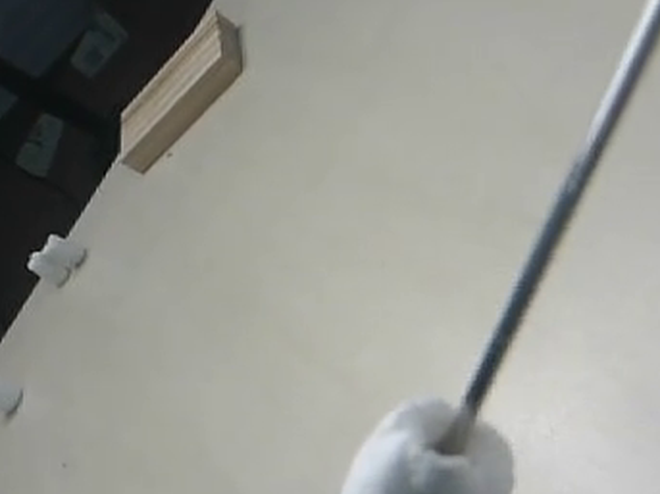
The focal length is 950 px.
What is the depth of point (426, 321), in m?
0.386
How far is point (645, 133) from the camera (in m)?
0.345
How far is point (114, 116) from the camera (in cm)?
149.7
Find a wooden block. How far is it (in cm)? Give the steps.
Location: (181, 91)
Endpoints: (121, 163), (236, 27)
Apparent span = √((236 - 121)² + (163 - 27)²) = 178 px
Physical span ≈ 12.0 cm
Depth = focal length · physical span / apparent span = 950 · 12.0 / 178 = 64.0 cm
